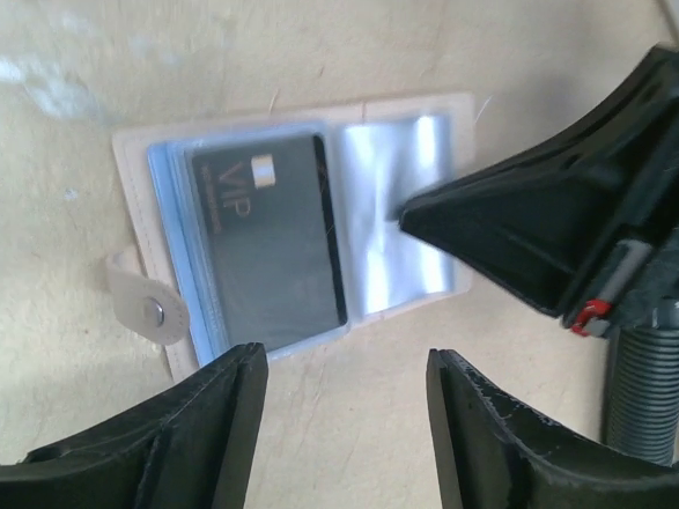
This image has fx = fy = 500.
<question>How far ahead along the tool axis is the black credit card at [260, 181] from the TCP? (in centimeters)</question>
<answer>7.8</answer>
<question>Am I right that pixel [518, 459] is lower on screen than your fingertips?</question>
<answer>yes</answer>
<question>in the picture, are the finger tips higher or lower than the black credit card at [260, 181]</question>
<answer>lower</answer>
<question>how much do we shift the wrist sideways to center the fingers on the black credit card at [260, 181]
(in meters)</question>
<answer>left by 0.036</answer>
